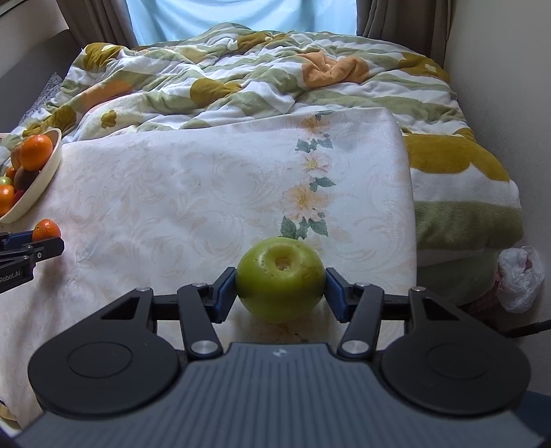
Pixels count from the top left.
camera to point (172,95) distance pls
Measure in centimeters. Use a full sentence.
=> The camera sees point (172,95) at a depth of 63.0 cm.
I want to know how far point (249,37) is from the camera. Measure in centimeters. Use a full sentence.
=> The estimated depth of point (249,37) from the camera is 87.3 cm.
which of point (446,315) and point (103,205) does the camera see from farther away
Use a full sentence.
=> In this photo, of point (446,315) and point (103,205), the more distant one is point (103,205).
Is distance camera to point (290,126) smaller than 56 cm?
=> Yes
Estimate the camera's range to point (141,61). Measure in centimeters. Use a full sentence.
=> Point (141,61) is at a depth of 71.3 cm.
